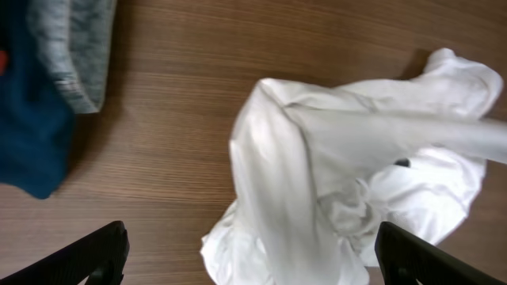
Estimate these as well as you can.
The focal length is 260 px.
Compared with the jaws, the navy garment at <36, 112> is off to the left.
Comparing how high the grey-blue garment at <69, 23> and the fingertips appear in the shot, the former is higher.
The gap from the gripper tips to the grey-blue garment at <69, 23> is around 0.212 meters.
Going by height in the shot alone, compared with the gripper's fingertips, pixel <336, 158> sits higher.
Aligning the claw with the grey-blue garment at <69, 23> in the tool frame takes 0.140 meters left and 0.069 meters up.
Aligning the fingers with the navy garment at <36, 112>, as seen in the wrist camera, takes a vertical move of 0.009 meters up.
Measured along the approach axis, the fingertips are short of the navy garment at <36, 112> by 0.110 meters.
